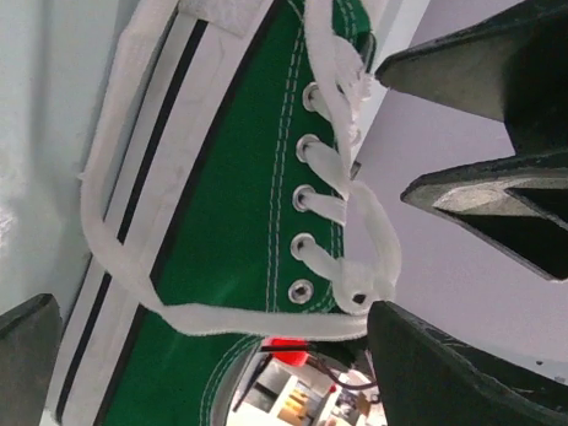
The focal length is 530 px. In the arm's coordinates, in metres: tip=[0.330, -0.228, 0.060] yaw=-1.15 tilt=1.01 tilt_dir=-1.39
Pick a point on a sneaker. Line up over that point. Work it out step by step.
Sneaker: pixel (221, 274)
Spot straight below the gripper: (60, 217)
Error right in the image ≈ 0.021 m
Error up in the image ≈ -0.027 m
Image right, in the arm's axes = (cos(yaw), sin(yaw)) = (cos(-1.15), sin(-1.15)) = (0.408, -0.913)
Image up, in the arm's axes = (-sin(yaw), cos(yaw)) = (0.913, 0.408)
Move = error right * image right + error up * image up = 0.021 * (0.408, -0.913) + (-0.027) * (0.913, 0.408) = (-0.016, -0.030) m
Goal = tip + move = (0.330, -0.228) + (-0.016, -0.030) = (0.314, -0.258) m
Length of the move = sqrt((-0.016)^2 + (-0.030)^2) = 0.034 m
Lined up before the move (within 0.02 m)? 0.034 >= 0.02, so no
